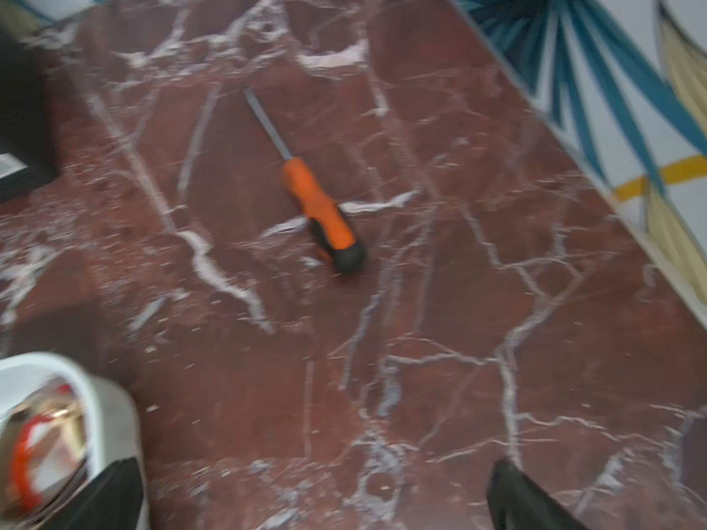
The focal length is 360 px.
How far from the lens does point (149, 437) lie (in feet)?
0.770

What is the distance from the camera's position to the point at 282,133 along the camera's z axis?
1.045 ft

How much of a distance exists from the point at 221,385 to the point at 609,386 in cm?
26.2

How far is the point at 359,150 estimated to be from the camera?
1.030ft

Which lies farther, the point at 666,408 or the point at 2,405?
the point at 666,408

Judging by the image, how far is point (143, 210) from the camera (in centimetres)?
29.1

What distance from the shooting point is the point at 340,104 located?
0.329 metres

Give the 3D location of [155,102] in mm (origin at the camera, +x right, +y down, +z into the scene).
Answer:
(-191, -145, 327)

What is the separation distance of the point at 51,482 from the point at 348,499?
18.4 cm

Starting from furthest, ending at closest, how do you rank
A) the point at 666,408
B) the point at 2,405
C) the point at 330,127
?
the point at 330,127
the point at 666,408
the point at 2,405

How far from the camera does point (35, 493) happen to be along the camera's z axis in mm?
192

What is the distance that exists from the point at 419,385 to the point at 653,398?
14.8 centimetres

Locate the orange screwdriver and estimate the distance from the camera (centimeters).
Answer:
[318,214], 26.4 centimeters

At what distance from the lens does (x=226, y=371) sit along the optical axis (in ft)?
0.825

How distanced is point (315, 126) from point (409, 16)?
0.146 m

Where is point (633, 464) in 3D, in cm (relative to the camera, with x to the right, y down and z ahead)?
(17.1, 11.6, 24.6)

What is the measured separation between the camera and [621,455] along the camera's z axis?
247 millimetres

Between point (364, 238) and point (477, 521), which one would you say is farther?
point (364, 238)
